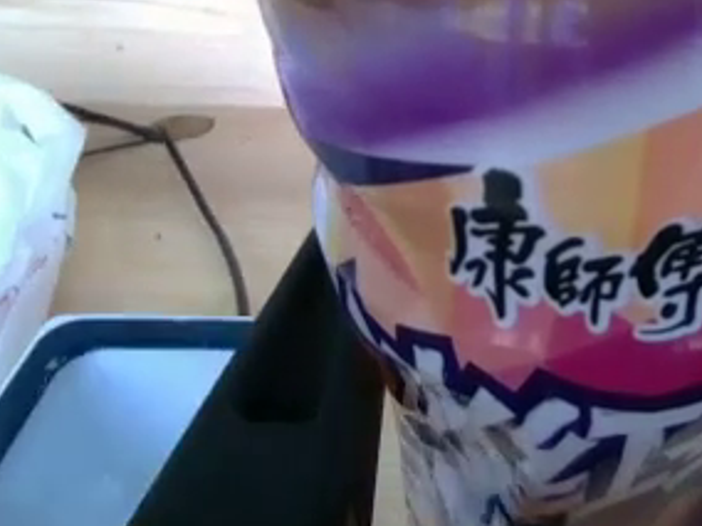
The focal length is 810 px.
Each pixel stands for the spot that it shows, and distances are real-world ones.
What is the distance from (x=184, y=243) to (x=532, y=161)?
42.7 centimetres

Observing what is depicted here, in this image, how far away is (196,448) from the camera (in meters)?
0.084

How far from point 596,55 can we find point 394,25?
0.051 ft

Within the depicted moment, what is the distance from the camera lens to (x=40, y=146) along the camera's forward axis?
45.0 cm

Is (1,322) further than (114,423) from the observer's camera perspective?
Yes

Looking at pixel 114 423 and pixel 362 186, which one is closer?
pixel 362 186

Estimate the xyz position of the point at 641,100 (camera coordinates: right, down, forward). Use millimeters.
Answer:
(21, -12, 57)

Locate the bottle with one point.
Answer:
(592,297)

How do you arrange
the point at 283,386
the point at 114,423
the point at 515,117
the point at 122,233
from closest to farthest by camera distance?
the point at 515,117 → the point at 283,386 → the point at 114,423 → the point at 122,233

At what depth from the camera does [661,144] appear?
0.193 ft

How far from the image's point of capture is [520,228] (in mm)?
66

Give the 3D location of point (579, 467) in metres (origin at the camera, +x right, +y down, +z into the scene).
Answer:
(0.023, 0.021, 0.080)

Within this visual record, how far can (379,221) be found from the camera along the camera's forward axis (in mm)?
74

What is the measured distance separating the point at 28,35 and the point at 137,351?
42.8 cm

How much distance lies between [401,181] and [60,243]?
15.66 inches

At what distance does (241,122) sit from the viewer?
1.998 ft

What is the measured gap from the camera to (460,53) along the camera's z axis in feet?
0.195

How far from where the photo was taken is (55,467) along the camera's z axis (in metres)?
0.253
